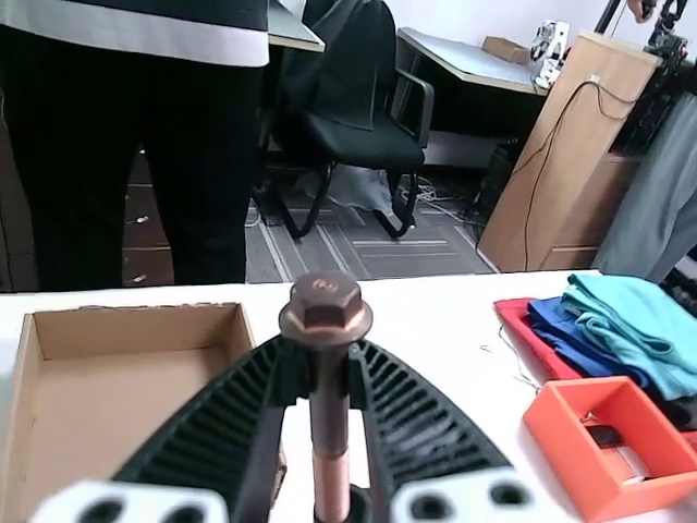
- Would pixel x=513, y=37 be farther from the viewpoint than pixel x=229, y=26?
- yes
- Looking at this photo, what's the depth of pixel x=650, y=450?
- ~0.438 metres
- Tell me the distance between pixel x=11, y=37 and pixel x=513, y=37.
- ~2.016 metres
- Looking at this photo, what's the depth of pixel x=52, y=160?
- ~0.811 metres
- distance camera pixel x=419, y=202
- ~2.197 metres
- Does pixel x=322, y=476 sit beyond the 0.3 metres mark from the camera?
- no
- How far is pixel x=11, y=37 from where the picture was taken?
- ~0.676 metres
- How far apart are pixel x=52, y=160 and pixel x=322, y=476 in real space, point to point?
- ~0.841 metres
